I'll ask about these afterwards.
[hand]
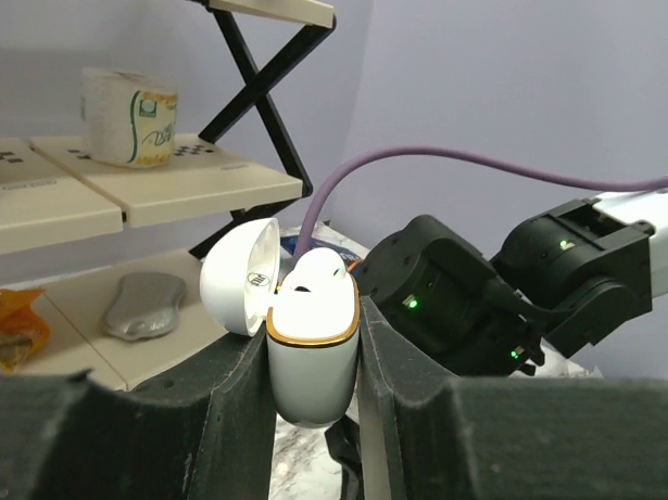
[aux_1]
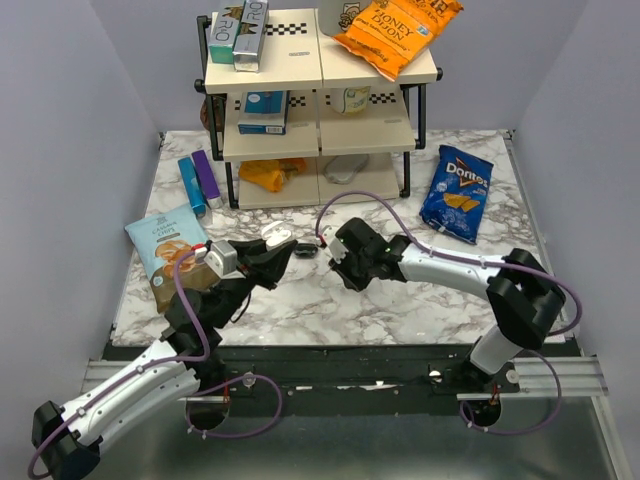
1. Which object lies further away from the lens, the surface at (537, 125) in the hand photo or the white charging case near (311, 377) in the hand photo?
surface at (537, 125) in the hand photo
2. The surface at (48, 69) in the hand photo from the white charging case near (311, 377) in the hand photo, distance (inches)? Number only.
24.7
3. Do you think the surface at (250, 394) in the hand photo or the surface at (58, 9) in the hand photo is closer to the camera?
surface at (250, 394) in the hand photo
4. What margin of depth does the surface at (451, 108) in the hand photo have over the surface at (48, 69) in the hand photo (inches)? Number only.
11.3
